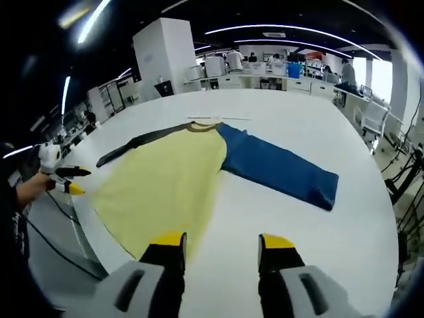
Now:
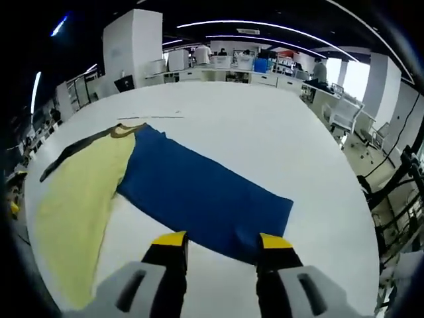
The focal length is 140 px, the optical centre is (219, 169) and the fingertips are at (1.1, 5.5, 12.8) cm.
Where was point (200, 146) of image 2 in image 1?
[274, 141]
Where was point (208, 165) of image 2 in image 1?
[284, 153]
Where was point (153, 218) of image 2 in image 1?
[268, 187]
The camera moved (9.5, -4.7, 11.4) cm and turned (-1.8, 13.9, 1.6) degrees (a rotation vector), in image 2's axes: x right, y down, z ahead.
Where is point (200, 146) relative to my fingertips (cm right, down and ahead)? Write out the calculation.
Match in image 1: (274, 141)
Lens distortion: too large to triangulate
Depth by eye ≈ 25.8 cm
Right of the camera = (x - centre x) * depth / focal length = (200 - 219) * 25.8 / 140 = -3.5 cm
Down from the camera = (y - centre y) * depth / focal length = (146 - 169) * 25.8 / 140 = -4.2 cm
Offset = (right, down, depth) - fingertips = (-3.5, -4.2, 25.8) - (1.1, 5.5, 12.8) = (-4.6, -9.7, 13.0) cm
Between the fingers? no
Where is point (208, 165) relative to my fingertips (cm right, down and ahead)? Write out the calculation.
Match in image 1: (284, 153)
Lens distortion: too large to triangulate
Depth by eye ≈ 21.9 cm
Right of the camera = (x - centre x) * depth / focal length = (208 - 219) * 21.9 / 140 = -1.7 cm
Down from the camera = (y - centre y) * depth / focal length = (165 - 169) * 21.9 / 140 = -0.6 cm
Offset = (right, down, depth) - fingertips = (-1.7, -0.6, 21.9) - (1.1, 5.5, 12.8) = (-2.8, -6.1, 9.1) cm
Between the fingers? no
